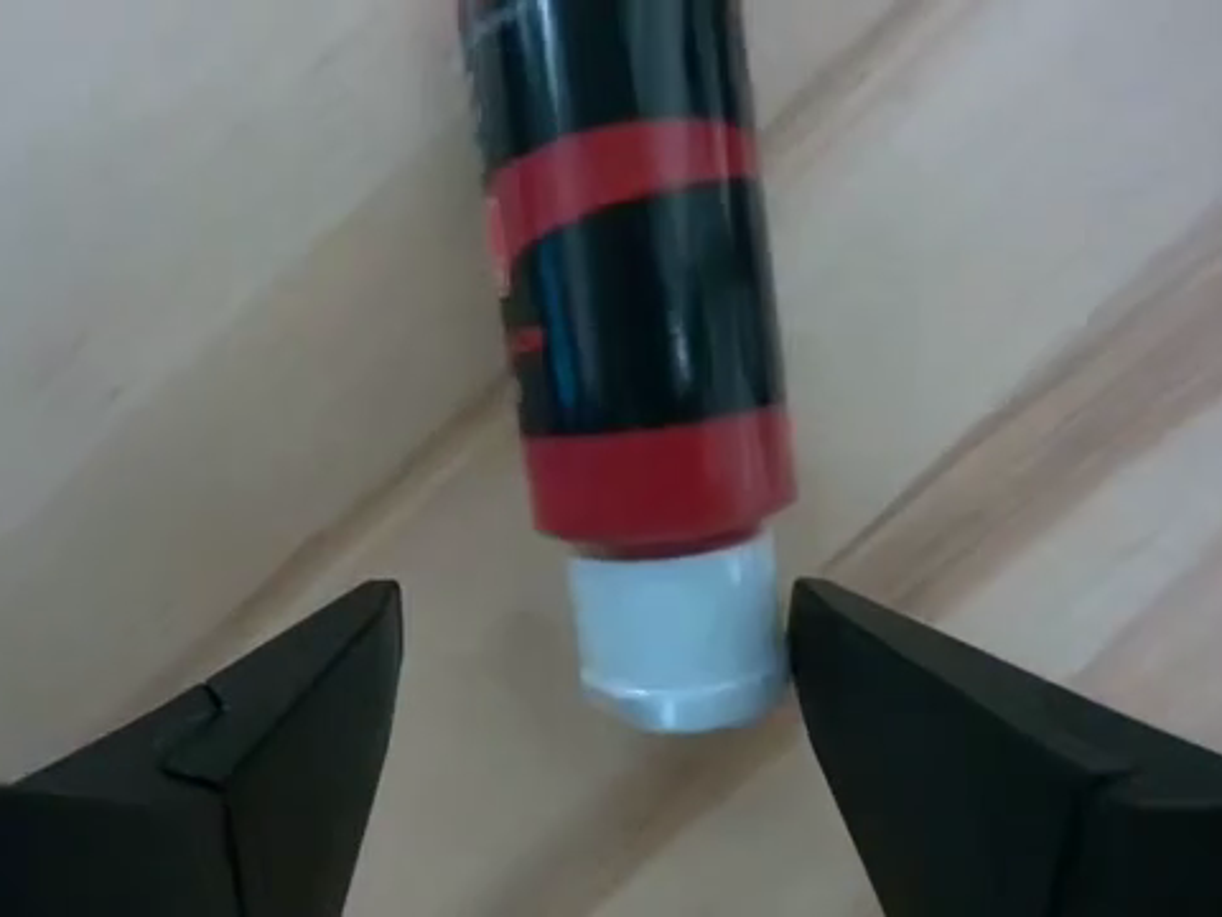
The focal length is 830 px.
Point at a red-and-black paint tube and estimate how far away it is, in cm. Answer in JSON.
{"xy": [632, 281], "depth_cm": 9.2}
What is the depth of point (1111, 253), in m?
0.13
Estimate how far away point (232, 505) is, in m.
0.12
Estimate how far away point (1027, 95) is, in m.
0.12
